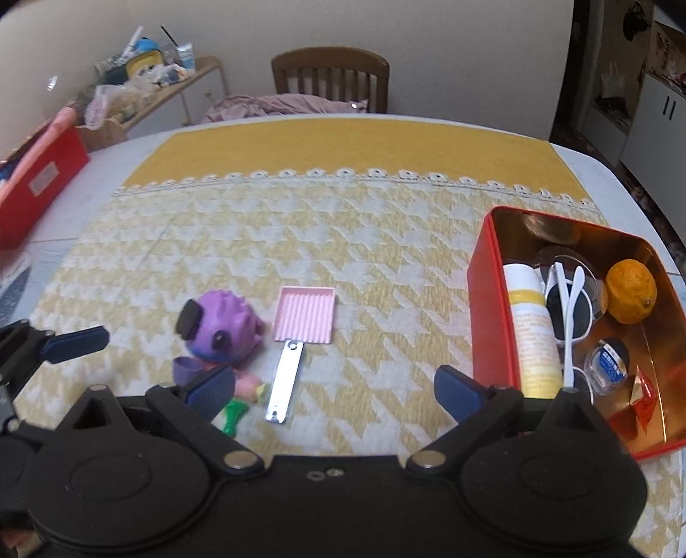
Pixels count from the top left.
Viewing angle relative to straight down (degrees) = 39
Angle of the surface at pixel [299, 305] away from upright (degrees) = 89
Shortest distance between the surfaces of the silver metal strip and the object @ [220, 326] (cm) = 1.5
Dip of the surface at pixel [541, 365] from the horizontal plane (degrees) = 3
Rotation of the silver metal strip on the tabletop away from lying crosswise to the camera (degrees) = 79
